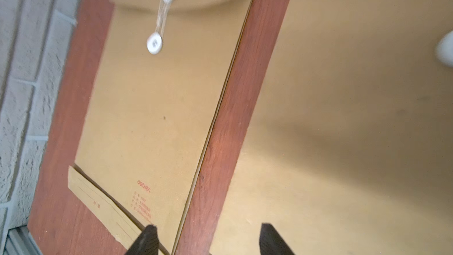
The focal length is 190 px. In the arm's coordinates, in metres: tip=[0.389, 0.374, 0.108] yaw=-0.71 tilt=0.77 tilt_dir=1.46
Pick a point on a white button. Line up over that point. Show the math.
White button: at (155, 39)
Where the gripper would land: (259, 201)
Offset right in the picture ≈ -0.130 m
Offset up in the picture ≈ 0.179 m
Picture right, in the arm's axes = (cos(yaw), sin(yaw)) = (cos(-0.71), sin(-0.71)) = (0.758, -0.652)
Picture up, in the arm's axes = (-sin(yaw), cos(yaw)) = (0.652, 0.758)
Move = offset right × picture right + offset up × picture up = -0.130 × (0.758, -0.652) + 0.179 × (0.652, 0.758) = (0.018, 0.220) m
New position = tip + move = (0.389, 0.374) + (0.018, 0.220) = (0.407, 0.594) m
Distance to move = √(0.018² + 0.220²) = 0.221 m
Lined up already (within 0.02 m)? 0.221 ≥ 0.02, so no
